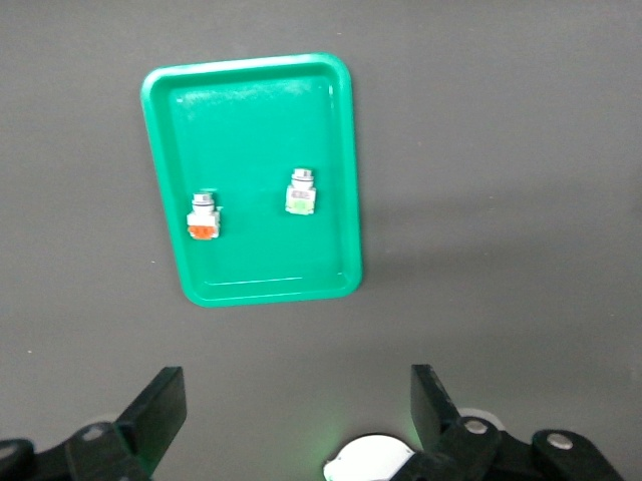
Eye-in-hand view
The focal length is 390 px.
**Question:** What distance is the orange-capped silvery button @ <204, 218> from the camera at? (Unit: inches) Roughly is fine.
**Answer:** Along the camera's viewing axis, the orange-capped silvery button @ <204, 218> is 21 inches out.

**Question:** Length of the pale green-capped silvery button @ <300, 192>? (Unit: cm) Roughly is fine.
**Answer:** At full length, the pale green-capped silvery button @ <300, 192> measures close to 6 centimeters.

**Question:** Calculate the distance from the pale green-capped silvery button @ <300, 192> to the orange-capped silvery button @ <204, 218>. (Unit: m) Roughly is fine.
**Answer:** distance from the pale green-capped silvery button @ <300, 192> to the orange-capped silvery button @ <204, 218> is roughly 0.14 meters

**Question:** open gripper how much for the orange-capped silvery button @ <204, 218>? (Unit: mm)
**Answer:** The orange-capped silvery button @ <204, 218> measures 44 millimeters across.

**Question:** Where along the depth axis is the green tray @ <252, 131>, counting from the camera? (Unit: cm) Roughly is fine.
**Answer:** The estimated depth of the green tray @ <252, 131> from the camera is 53 centimeters.

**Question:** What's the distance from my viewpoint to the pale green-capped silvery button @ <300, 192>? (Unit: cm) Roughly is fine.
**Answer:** The camera is separated from the pale green-capped silvery button @ <300, 192> by 53 centimeters.

